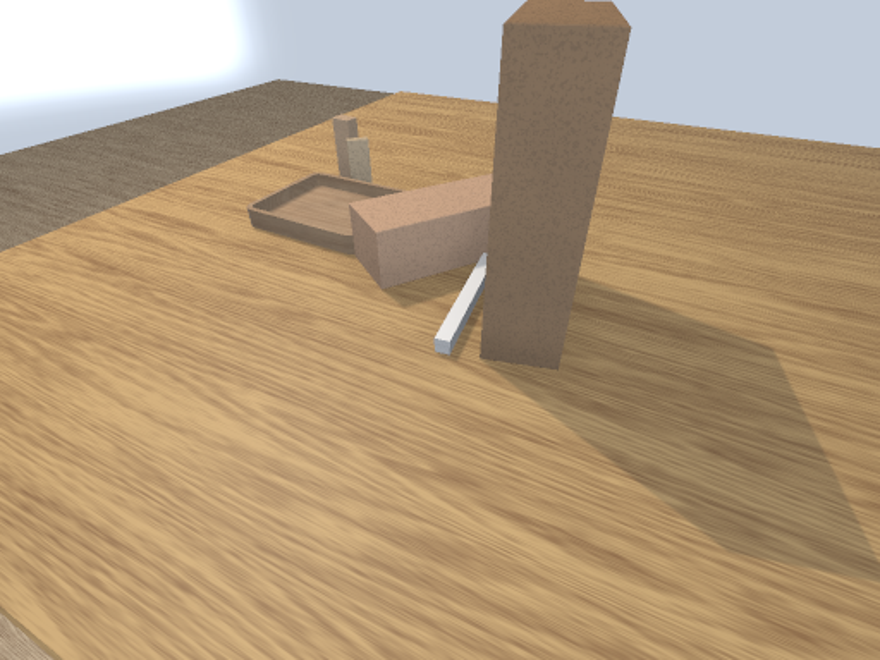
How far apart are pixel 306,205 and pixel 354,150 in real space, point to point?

approximately 101 millimeters

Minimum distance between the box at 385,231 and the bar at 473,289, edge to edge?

approximately 6 millimeters

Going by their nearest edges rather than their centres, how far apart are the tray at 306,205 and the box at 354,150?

approximately 9 millimeters

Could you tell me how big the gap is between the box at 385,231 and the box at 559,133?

approximately 14 millimeters

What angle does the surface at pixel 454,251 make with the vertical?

approximately 0°

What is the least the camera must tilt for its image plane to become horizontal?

approximately 51°

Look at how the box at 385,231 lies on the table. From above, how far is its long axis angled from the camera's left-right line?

approximately 28°

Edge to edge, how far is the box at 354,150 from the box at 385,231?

approximately 170 millimeters

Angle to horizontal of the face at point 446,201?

approximately 0°

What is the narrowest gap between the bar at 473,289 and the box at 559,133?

approximately 7 millimeters

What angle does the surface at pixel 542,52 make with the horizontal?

approximately 90°

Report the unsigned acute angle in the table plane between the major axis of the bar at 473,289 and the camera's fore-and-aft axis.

approximately 20°

